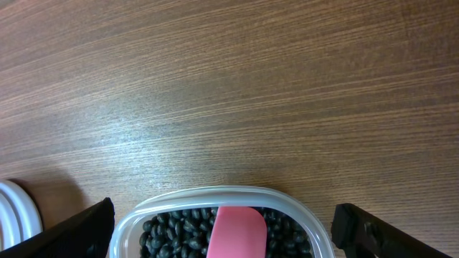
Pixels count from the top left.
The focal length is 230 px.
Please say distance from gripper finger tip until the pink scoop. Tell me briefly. Estimated at 62 mm.
